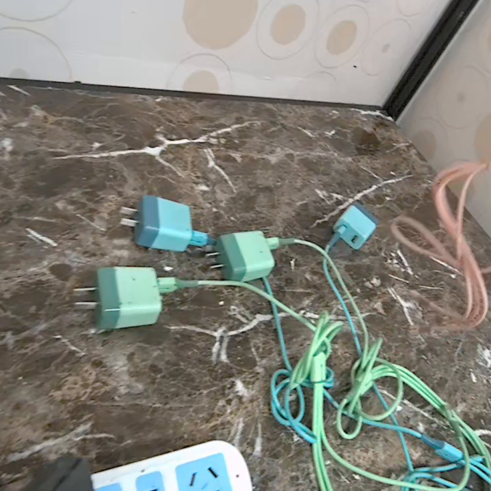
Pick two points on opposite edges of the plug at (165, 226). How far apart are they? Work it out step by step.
Actual size ≈ 4.4 cm
Edges: (163, 248), (169, 200)
Size in pixels = √((169 − 163)² + (248 − 200)²) = 48 px
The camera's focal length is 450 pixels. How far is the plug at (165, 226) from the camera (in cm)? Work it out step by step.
Distance from the camera = focal length × actual size / size in pixels = 450 × 4.4 / 48 = 41.3 cm
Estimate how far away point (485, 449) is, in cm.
44.8
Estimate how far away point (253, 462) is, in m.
0.34
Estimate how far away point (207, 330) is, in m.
0.39
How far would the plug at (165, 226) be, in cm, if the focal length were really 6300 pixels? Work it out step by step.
Distance from the camera = focal length × actual size / size in pixels = 6300 × 4.4 / 48 = 577.5 cm
